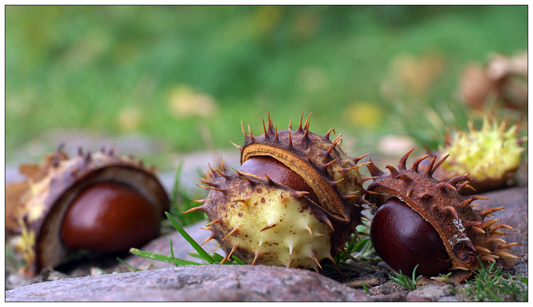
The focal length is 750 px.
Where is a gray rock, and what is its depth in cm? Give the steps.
Pixel: (194, 286)
Edge pixels: (5, 294), (368, 297)
Apparent size = sqrt((368 - 5)**2 + (297 - 294)**2) = 363 px
Real size ~ 10.1 cm
Distance from the camera = focal length * real size / apparent size = 750 * 10.1 / 363 = 20.9 cm
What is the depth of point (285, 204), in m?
0.220
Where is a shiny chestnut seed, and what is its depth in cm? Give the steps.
Pixel: (108, 219)
Edge pixels: (62, 223), (158, 215)
Apparent size = sqrt((158 - 62)**2 + (223 - 215)**2) = 96 px
Real size ~ 3.7 cm
Distance from the camera = focal length * real size / apparent size = 750 * 3.7 / 96 = 28.9 cm
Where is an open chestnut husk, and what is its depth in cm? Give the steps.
Pixel: (285, 199)
Edge pixels: (207, 225), (365, 177)
Apparent size = sqrt((365 - 207)**2 + (225 - 177)**2) = 165 px
Real size ~ 5.0 cm
Distance from the camera = focal length * real size / apparent size = 750 * 5.0 / 165 = 22.7 cm
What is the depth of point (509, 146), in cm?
29.0
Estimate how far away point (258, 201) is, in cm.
22.2
